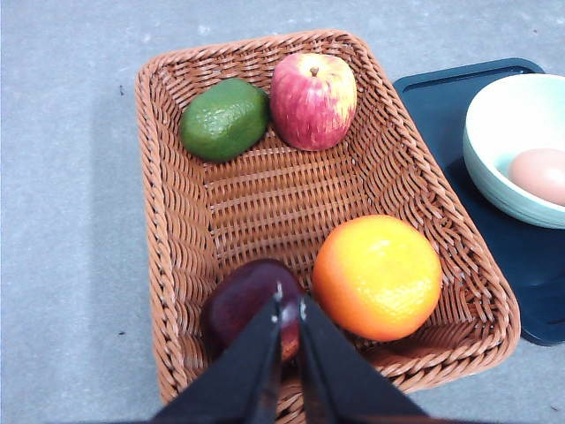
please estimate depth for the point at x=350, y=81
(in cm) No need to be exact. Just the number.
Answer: 31
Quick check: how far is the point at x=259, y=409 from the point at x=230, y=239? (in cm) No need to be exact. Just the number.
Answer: 23
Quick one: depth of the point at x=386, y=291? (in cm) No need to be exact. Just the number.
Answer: 22
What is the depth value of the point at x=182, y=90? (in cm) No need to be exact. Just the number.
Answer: 35
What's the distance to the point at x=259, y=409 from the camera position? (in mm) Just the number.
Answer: 81
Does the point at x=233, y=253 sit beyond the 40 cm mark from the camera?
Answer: no
